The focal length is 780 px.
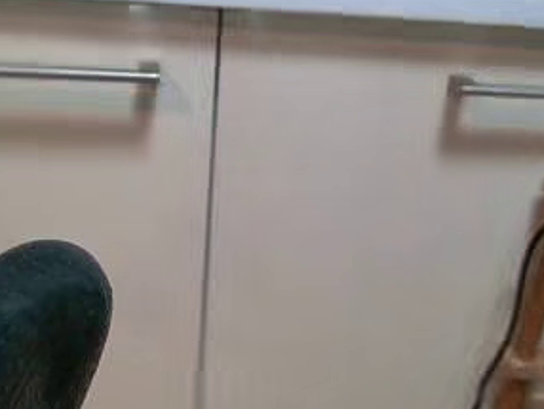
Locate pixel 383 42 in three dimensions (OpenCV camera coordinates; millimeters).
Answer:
(85, -124, 604)

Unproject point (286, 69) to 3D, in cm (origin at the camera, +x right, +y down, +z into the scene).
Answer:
(1.0, -10.3, 60.3)

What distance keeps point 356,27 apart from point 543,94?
165 mm

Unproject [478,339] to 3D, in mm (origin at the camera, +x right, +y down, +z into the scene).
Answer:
(198, 131, 748)

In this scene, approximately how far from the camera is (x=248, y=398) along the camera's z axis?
740 mm

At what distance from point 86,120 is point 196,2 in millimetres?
123

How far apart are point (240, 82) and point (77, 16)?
12.9 centimetres

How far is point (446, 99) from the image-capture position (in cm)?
63.1

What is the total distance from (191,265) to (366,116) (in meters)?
0.193

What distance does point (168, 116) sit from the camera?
1.991ft

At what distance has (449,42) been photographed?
2.003ft

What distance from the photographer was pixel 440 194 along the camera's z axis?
66.9 cm

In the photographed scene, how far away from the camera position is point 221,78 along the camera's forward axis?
0.600 m

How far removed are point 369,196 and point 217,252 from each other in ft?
0.450

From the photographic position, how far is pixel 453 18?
1.953ft

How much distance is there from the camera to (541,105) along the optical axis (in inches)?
25.37

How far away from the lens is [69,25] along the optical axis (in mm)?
564

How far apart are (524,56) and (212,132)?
0.843 ft
